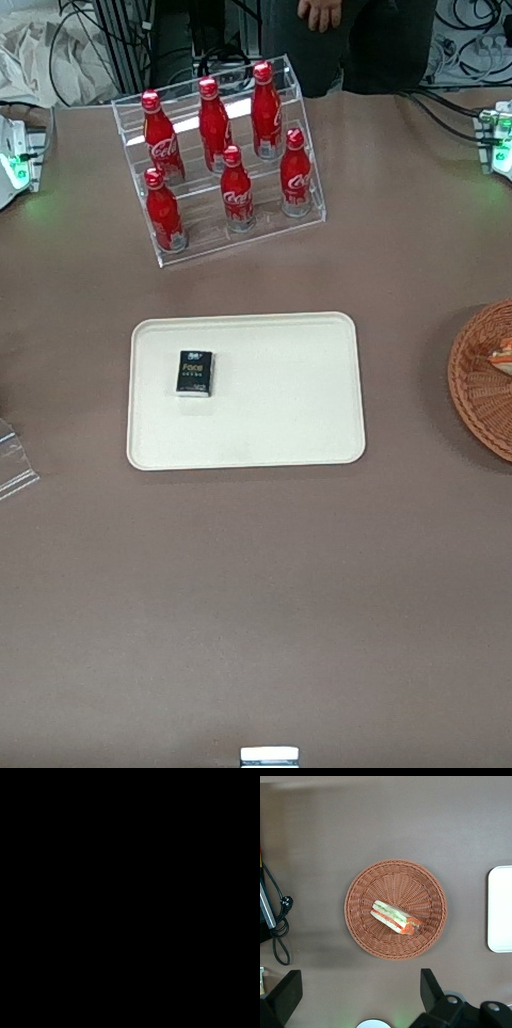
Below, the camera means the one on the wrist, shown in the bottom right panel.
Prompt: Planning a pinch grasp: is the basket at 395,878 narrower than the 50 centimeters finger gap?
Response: yes

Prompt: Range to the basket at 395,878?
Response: 61.3 centimeters

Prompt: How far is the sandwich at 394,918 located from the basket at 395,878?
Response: 13.8 centimeters

